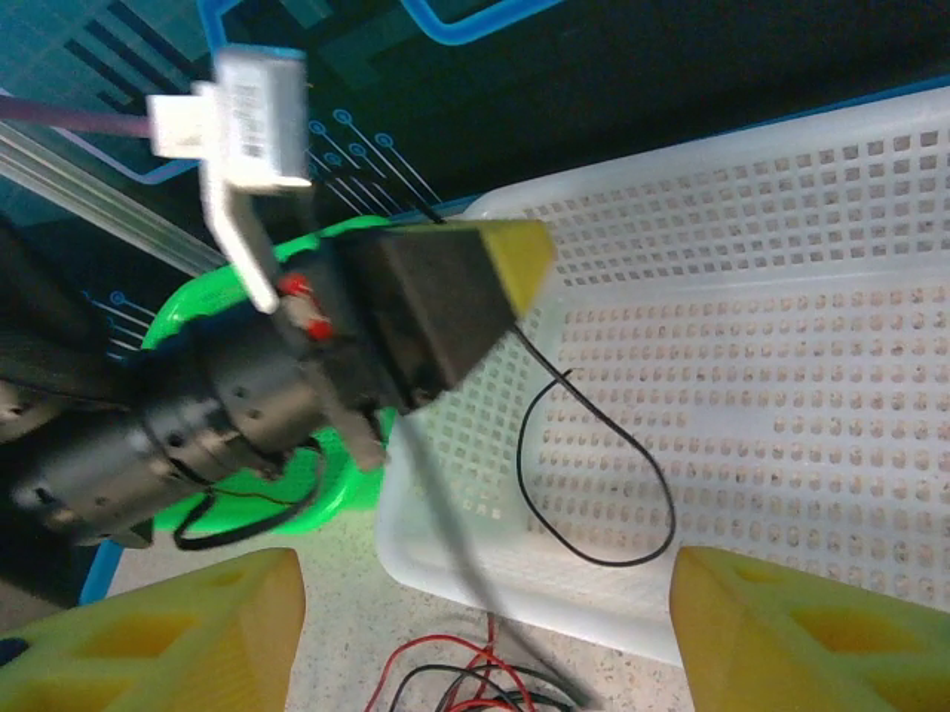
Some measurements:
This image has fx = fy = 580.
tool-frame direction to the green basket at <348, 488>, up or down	down
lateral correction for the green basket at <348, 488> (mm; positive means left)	+88
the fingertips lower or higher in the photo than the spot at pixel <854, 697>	higher
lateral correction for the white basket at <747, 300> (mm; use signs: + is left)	-173
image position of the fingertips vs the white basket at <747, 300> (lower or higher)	lower
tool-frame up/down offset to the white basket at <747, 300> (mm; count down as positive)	+58
